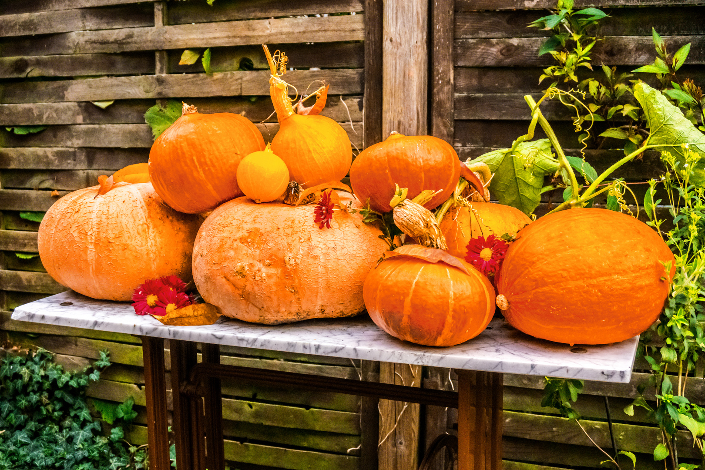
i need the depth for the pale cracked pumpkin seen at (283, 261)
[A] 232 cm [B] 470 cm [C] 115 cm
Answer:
[C] 115 cm
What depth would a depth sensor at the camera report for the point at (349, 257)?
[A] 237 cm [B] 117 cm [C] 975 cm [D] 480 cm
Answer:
[B] 117 cm
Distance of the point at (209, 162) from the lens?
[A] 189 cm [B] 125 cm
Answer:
[B] 125 cm
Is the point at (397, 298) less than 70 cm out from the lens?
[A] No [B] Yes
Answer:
[A] No
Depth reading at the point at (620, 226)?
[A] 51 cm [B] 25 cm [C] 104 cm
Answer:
[C] 104 cm
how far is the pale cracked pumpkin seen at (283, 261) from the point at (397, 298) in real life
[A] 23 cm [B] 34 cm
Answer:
[A] 23 cm
